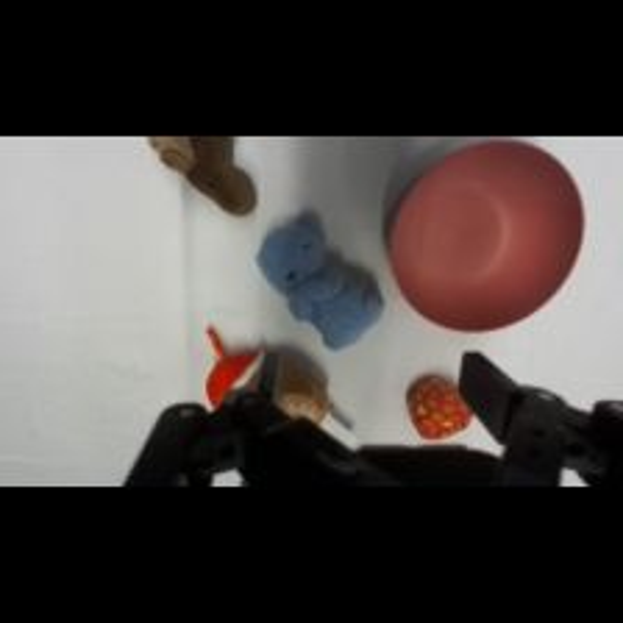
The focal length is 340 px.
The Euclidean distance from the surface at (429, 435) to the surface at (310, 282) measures 22.8 cm.
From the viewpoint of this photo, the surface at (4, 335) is 41.4 cm away.
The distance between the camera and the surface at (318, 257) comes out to 33.8 cm.
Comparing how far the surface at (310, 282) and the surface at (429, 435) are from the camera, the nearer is the surface at (310, 282).
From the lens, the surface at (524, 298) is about 34.3 cm away.
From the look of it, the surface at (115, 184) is 36.1 cm from the camera.
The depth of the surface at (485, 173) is 33.4 cm.
